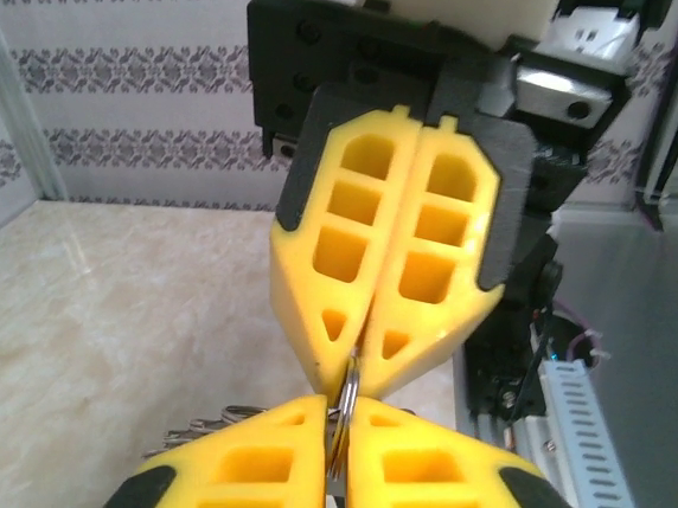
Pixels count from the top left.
For the surface at (16, 201) versus the surface at (410, 124), closer to the camera is the surface at (410, 124).
Seen from the camera, of the surface at (333, 394) and the surface at (530, 107) the further one is the surface at (530, 107).
Measured from the camera, the closer of the surface at (102, 328) and the surface at (411, 64) is the surface at (411, 64).
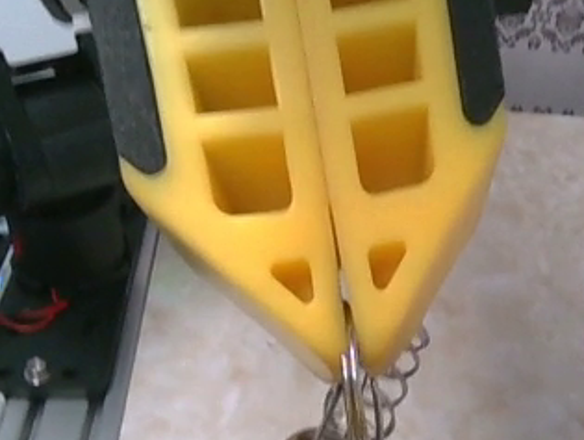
For the surface at (533, 197) versus the surface at (190, 225), closer to the camera is the surface at (190, 225).
Seen from the camera, of the surface at (126, 108) and the surface at (445, 383) the further one is the surface at (445, 383).
Measured from the camera, the closer of the surface at (106, 132) and the surface at (130, 255) is the surface at (106, 132).
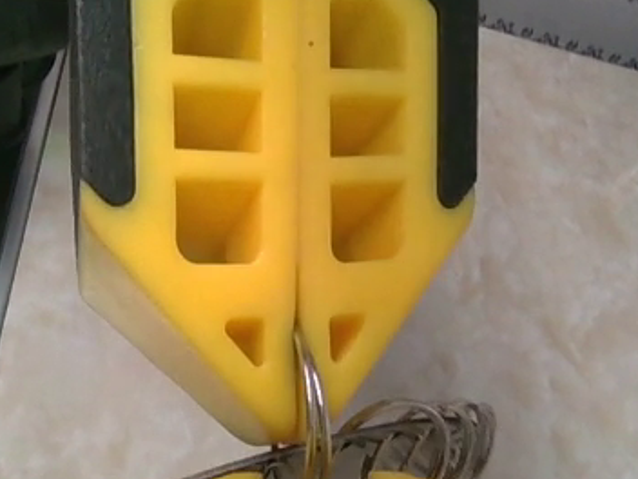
For the surface at (595, 71) versus the surface at (260, 387), closer to the camera is the surface at (260, 387).
Seen from the camera, of the surface at (247, 35) and the surface at (575, 421) the further one is the surface at (575, 421).
Measured from the camera, the closer of the surface at (531, 71) and the surface at (269, 49) is the surface at (269, 49).
